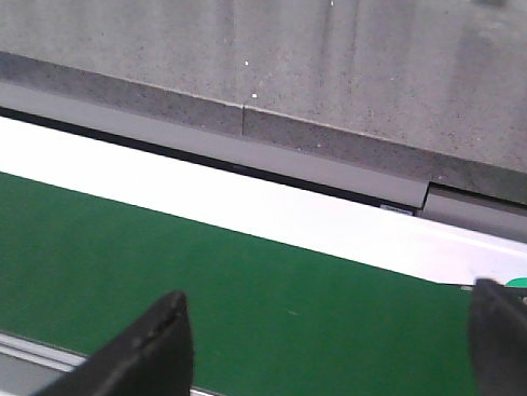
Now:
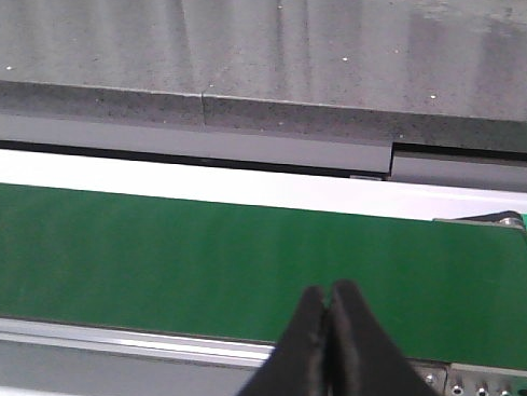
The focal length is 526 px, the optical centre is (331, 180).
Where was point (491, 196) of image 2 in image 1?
[525, 252]
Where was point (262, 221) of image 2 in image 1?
[289, 263]
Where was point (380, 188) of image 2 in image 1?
[410, 225]
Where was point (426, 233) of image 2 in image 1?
[453, 302]
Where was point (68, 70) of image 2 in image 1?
[113, 58]
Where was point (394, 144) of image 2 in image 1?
[431, 183]
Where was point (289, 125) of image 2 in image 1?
[327, 149]
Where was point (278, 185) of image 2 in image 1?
[307, 204]
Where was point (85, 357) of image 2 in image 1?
hidden
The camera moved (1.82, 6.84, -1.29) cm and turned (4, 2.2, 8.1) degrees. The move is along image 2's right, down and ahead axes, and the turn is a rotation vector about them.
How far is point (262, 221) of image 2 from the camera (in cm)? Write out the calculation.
Same point in image 1: (289, 263)
Lens distortion: small
Without the rotation = (289, 263) rotated by (-4, -2.2, -8.1) degrees = (283, 308)
Shift in y = 308 - 221 = 87 px
Pixels from centre = 308 - 180 = 128 px
Depth = (focal length · move down - pixels from centre · move ahead) / shift = (526 · 6.84 - 128 · (-1.29)) / 87 = (3597.84 - (-165.12)) / 87 = 3762.96 / 87 = 43.3 cm
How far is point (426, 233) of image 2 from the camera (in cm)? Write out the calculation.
Same point in image 1: (453, 302)
Lens distortion: small
Without the rotation = (453, 302) rotated by (-4, -2.2, -8.1) degrees = (453, 323)
Shift in y = 323 - 233 = 90 px
Pixels from centre = 323 - 180 = 143 px
Depth = (focal length · move down - pixels from centre · move ahead) / shift = (526 · 6.84 - 143 · (-1.29)) / 90 = (3597.84 - (-184.47)) / 90 = 3782.31 / 90 = 42.0 cm
